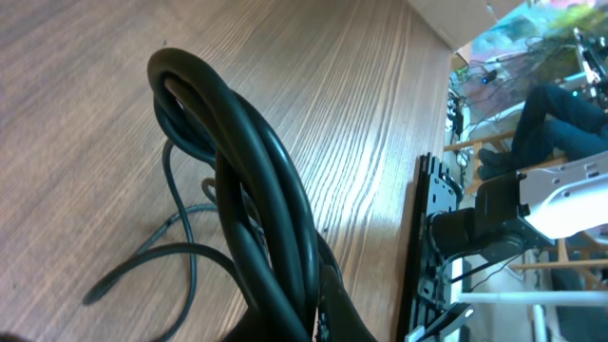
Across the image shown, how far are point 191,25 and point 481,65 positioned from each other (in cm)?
252.9

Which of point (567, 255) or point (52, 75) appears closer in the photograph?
point (52, 75)

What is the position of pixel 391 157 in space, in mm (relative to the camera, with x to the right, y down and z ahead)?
(141, -24, 497)

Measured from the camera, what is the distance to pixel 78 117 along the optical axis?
0.273 m

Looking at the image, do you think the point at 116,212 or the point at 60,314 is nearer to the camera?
the point at 60,314

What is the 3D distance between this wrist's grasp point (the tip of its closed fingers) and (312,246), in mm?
26

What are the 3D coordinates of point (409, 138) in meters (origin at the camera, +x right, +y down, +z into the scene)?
(0.185, -0.059, 0.540)

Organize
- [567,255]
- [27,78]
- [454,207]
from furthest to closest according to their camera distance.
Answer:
1. [567,255]
2. [454,207]
3. [27,78]

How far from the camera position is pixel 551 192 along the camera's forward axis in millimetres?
311

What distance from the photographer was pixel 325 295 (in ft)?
0.238

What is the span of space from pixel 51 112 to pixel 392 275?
0.419 meters

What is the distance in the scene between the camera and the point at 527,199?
1.078ft

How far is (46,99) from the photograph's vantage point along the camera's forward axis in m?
0.263

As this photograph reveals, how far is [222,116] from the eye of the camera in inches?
2.80

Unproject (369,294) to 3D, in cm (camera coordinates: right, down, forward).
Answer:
(8.1, 15.5, 38.6)

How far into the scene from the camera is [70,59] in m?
0.284

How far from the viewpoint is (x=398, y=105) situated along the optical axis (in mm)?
553

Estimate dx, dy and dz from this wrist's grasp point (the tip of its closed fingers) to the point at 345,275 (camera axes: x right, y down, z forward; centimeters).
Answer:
(5.1, 9.4, 28.1)

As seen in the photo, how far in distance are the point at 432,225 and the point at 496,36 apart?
2.397 m

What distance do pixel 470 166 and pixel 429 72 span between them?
148.3cm

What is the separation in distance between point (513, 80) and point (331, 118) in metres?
2.324

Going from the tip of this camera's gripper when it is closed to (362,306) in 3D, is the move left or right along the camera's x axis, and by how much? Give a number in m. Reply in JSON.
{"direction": "right", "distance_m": 0.072}

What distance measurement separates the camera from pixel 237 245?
0.067 meters

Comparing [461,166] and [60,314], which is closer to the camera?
[60,314]

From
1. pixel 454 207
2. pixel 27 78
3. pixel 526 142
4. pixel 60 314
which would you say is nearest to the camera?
pixel 60 314

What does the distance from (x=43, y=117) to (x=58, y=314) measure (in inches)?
6.34

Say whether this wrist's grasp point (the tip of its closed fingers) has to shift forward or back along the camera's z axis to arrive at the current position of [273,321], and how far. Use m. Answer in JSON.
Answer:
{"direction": "back", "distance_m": 0.032}
